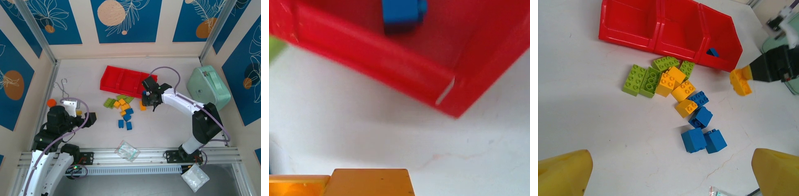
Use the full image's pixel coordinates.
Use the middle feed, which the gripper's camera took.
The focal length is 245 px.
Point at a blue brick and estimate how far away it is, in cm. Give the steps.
Location: (401, 7)
Edge pixels: (382, 9), (426, 7)
Apparent size = √((426 − 382)² + (9 − 7)²) = 44 px
Physical size ≈ 2.4 cm
Depth = focal length × physical size ÷ apparent size = 245 × 2.4 ÷ 44 = 13.4 cm
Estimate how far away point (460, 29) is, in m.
0.158
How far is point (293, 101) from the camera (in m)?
0.182
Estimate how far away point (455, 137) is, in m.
0.170
